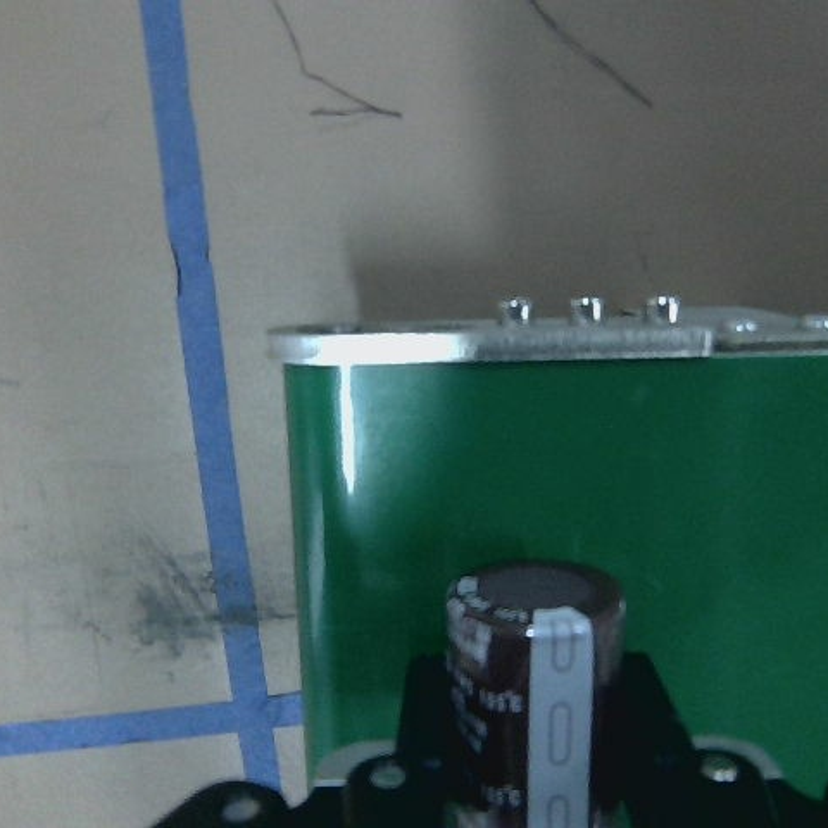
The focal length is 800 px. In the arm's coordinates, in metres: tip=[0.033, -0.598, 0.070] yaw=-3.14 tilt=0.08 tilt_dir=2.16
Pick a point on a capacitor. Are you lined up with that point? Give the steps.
Capacitor: pixel (535, 628)
Going straight down, the gripper lands at: (527, 703)
Error right in the picture ≈ -0.002 m
Error up in the picture ≈ 0.028 m
Picture right, in the arm's axes = (cos(yaw), sin(yaw)) = (cos(-3.14), sin(-3.14)) = (-1.000, -0.002)
Picture up, in the arm's axes = (-sin(yaw), cos(yaw)) = (0.002, -1.000)
Move = error right × picture right + error up × picture up = -0.002 × (-1.000, -0.002) + 0.028 × (0.002, -1.000) = (0.002, -0.028) m
Target = tip + move = (0.033, -0.598) + (0.002, -0.028) = (0.035, -0.626) m
Length of the move = √(0.002² + (-0.028)²) = 0.028 m
Lined up (within 0.02 m)? 0.028 ≥ 0.02, so no
